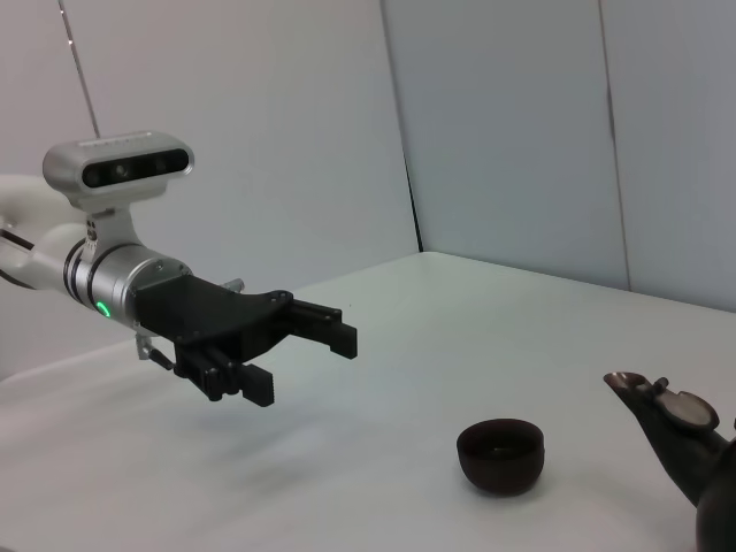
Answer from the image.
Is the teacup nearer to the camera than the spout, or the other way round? The spout is closest.
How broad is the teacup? 5 cm wide.
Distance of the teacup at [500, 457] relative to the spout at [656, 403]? Looks like 13 cm.
